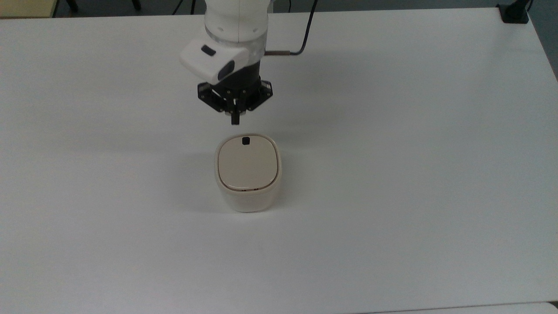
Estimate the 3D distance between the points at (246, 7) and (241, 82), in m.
0.138
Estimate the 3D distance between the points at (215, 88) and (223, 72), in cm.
11.0
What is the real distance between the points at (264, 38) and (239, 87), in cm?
9.1
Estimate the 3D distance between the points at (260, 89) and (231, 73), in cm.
9.2
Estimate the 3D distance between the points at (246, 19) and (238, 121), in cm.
25.0
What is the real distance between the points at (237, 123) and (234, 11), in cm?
27.0
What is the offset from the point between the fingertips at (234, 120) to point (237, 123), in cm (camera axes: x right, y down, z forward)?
0.7, 0.6, -1.0
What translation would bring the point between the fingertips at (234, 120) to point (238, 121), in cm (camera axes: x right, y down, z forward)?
0.9, 0.2, -1.5
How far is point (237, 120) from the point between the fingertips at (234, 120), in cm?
2.0
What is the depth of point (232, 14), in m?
0.481
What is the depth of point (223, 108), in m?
0.678
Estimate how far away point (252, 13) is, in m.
0.487
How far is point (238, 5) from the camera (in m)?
0.471
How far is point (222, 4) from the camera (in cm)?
47.2
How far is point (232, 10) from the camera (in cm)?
47.6
